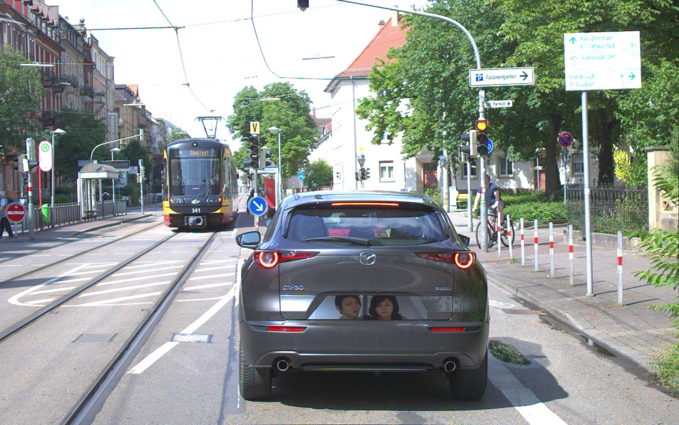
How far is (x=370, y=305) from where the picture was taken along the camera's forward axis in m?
8.25

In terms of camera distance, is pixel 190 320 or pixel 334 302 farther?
pixel 190 320

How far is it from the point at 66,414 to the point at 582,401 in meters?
3.80

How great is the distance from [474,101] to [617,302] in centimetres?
3524

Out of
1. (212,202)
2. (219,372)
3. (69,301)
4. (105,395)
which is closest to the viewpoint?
(105,395)

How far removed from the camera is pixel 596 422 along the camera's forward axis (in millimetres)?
8255

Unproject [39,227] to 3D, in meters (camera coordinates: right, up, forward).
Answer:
(-11.11, -0.72, 45.29)

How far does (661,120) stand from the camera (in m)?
24.0

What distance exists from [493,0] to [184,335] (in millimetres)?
34303

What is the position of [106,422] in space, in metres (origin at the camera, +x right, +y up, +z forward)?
(-1.54, -1.42, 8.09)

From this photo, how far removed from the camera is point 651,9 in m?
33.0

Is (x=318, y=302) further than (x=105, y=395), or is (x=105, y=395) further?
(x=105, y=395)

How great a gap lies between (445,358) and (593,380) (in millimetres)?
2506

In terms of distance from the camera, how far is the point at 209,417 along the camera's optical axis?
8.30 m

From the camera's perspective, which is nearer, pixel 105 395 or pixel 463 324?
pixel 463 324

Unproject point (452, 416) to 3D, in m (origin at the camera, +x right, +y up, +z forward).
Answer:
(0.80, -1.43, 8.37)

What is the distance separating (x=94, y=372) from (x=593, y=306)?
7.37 meters

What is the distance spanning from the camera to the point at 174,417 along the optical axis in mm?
8120

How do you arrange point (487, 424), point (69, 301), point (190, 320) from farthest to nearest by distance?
point (69, 301), point (190, 320), point (487, 424)

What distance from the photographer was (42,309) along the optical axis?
15781mm

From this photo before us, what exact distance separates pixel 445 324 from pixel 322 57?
5513cm

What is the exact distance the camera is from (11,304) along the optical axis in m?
16.5

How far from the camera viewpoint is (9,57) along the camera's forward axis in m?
76.8
